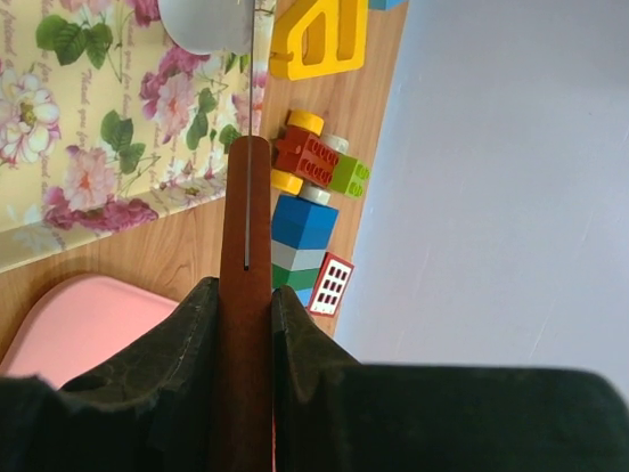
est. distance the spot at pixel (7, 213) to the spot at pixel (38, 350) (m): 0.071
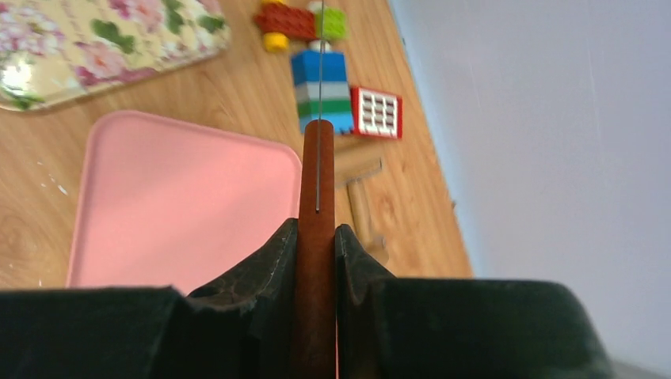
est. distance the spot at pixel (382, 350) to the spot at pixel (383, 209) (m): 0.506
